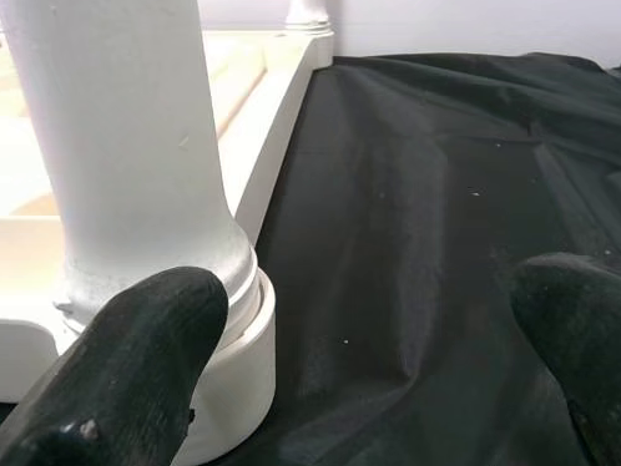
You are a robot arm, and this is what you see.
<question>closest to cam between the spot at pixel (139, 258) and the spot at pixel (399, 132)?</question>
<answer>the spot at pixel (139, 258)</answer>
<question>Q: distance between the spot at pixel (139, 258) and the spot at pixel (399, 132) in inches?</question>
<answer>11.1 inches</answer>
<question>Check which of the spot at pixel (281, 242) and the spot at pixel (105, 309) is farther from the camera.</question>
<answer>the spot at pixel (281, 242)</answer>
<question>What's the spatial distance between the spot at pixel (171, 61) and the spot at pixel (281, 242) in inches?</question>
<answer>5.7 inches</answer>
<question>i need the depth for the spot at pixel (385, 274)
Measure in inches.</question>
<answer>8.0 inches</answer>
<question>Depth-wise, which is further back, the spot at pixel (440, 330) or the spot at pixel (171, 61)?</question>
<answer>the spot at pixel (440, 330)</answer>
